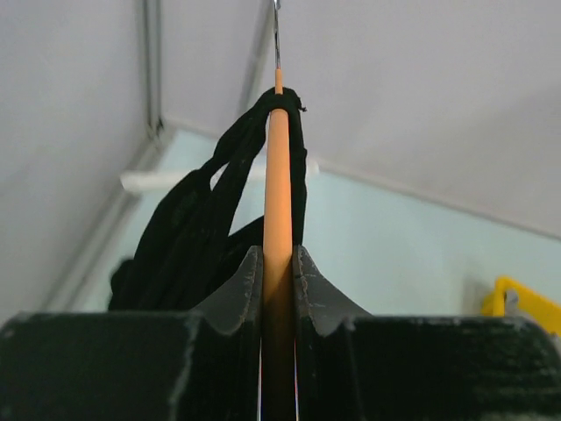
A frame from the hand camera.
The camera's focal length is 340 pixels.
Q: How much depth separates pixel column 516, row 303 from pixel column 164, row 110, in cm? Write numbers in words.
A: fourteen centimetres
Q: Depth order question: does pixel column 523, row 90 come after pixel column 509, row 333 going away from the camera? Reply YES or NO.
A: YES
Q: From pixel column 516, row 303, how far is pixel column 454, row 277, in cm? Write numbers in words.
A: eleven centimetres
